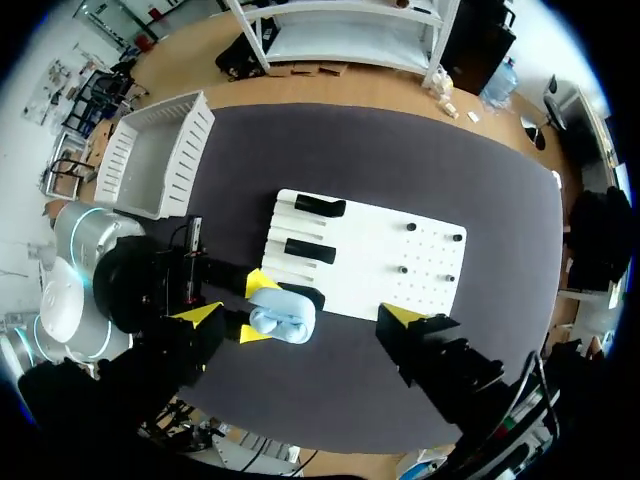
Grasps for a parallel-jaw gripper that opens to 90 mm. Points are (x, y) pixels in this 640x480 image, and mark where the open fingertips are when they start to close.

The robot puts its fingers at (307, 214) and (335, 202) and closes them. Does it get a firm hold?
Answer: No

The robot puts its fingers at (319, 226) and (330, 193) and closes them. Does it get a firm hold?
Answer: Yes

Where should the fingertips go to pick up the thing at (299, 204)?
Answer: [[317, 223], [324, 194]]

